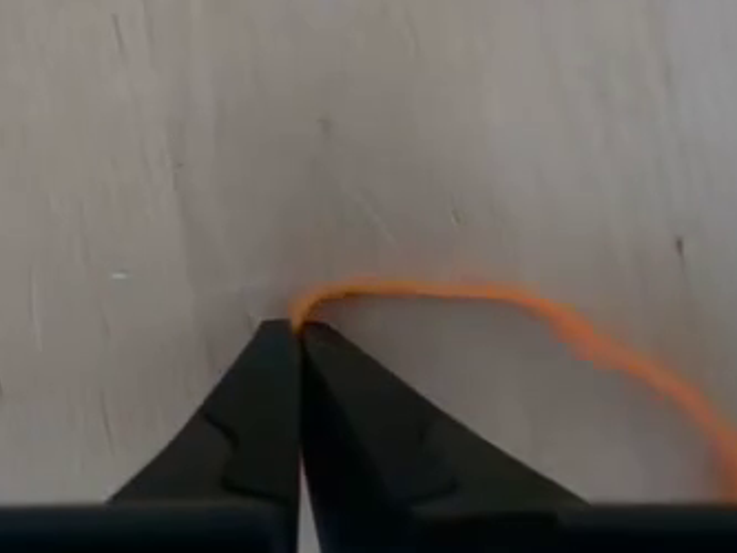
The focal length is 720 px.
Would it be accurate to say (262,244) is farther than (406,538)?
Yes

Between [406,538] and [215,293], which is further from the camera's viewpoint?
[215,293]

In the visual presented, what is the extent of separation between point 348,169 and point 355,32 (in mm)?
18

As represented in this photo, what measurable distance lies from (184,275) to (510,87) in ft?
0.163

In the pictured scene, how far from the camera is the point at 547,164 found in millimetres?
99

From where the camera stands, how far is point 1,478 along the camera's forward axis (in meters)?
0.099

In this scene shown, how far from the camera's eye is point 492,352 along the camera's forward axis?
102 mm

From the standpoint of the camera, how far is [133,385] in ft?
0.323

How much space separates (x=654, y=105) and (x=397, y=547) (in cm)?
6.6

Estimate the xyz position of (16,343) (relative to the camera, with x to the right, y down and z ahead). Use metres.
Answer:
(-0.050, 0.010, 0.096)

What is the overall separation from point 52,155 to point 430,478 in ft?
0.212

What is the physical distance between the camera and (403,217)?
98 millimetres

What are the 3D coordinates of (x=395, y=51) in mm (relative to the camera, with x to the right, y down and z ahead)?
(3, -29, 95)

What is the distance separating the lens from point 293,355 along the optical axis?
9.2cm

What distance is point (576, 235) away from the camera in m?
0.101

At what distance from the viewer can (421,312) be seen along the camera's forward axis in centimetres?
10.1

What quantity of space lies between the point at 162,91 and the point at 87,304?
0.031m

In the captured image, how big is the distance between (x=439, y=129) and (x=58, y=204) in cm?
5.3

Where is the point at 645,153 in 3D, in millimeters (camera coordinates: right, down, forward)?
(35, -16, 100)

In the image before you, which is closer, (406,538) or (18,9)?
(406,538)

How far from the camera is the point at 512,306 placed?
0.334 ft
